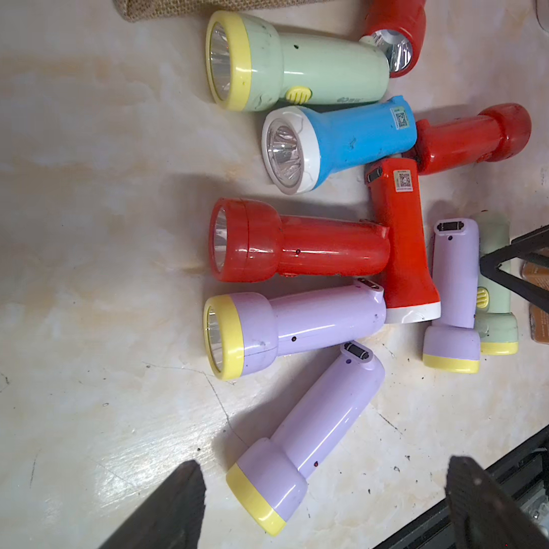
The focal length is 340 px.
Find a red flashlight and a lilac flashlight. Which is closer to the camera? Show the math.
Red flashlight: at (263, 243), depth ≈ 18.6 cm
Lilac flashlight: at (451, 339), depth ≈ 27.2 cm
Depths: 18.6 < 27.2
Answer: red flashlight
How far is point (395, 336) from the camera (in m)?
0.292
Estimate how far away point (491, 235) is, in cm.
30.1
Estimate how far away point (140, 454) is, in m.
0.198
